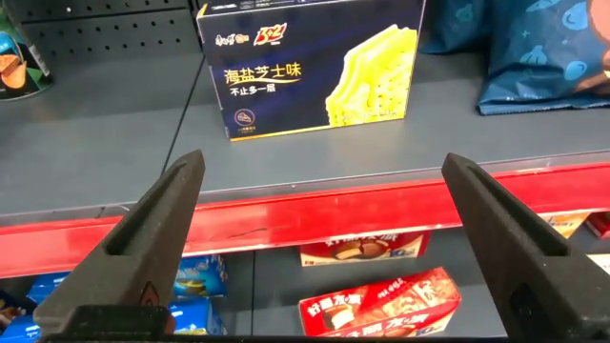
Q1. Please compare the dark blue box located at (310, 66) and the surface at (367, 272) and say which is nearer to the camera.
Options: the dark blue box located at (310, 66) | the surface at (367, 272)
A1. the dark blue box located at (310, 66)

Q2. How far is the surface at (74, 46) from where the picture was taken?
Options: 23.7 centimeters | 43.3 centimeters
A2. 43.3 centimeters

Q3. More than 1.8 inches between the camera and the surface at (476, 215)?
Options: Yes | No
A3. Yes

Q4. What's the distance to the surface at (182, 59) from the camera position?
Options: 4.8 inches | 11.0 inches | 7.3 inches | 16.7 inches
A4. 16.7 inches

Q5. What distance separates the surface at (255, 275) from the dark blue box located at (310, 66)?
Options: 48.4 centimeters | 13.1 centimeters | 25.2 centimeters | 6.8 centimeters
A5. 48.4 centimeters

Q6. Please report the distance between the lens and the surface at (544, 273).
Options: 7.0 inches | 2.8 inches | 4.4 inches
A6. 2.8 inches

